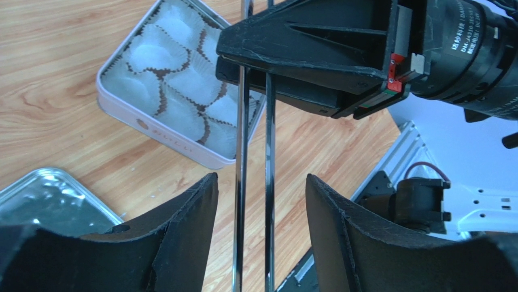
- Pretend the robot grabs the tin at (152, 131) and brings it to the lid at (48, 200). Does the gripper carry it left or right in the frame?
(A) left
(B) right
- A
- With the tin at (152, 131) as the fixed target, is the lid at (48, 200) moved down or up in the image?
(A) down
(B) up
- B
